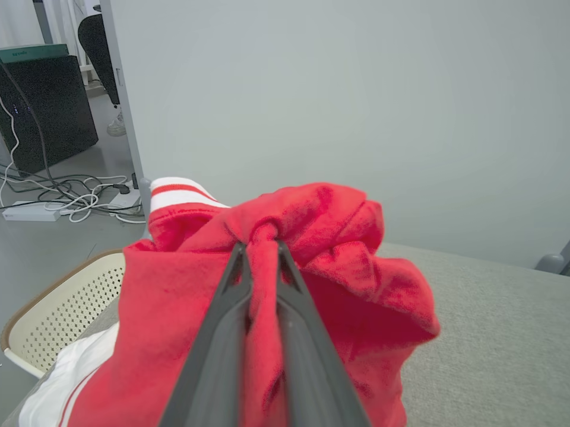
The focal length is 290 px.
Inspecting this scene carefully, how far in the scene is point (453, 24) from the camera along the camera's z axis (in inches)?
18.31

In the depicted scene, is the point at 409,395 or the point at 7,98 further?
the point at 7,98

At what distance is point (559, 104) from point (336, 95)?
1.168 ft

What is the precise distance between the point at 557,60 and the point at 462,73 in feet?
0.43

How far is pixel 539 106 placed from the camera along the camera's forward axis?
488 mm

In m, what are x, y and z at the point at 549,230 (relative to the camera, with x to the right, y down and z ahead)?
(0.518, 0.034, 0.581)

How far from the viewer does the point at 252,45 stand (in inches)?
21.58

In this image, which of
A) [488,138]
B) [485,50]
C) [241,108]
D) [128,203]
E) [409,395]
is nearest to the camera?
[409,395]

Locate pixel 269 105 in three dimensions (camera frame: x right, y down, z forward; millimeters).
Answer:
(-32, -217, 595)

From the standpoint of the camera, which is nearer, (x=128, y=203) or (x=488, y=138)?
(x=488, y=138)

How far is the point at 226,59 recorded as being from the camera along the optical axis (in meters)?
0.57

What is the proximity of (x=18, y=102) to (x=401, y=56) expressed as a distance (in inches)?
60.37

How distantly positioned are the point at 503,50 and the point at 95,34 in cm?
153.2

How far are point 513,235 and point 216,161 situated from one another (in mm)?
652

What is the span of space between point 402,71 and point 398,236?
335 millimetres

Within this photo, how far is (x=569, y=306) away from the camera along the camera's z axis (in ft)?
0.98

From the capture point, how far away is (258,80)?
0.58 m

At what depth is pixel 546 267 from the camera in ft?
2.00

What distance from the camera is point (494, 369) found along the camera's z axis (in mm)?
225

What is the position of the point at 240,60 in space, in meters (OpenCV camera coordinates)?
(-0.086, -0.293, 0.566)

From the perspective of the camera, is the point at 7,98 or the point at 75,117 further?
the point at 75,117

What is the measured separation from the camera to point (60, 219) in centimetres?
103.0

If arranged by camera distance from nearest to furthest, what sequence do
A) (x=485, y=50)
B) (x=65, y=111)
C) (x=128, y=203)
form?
(x=485, y=50), (x=128, y=203), (x=65, y=111)
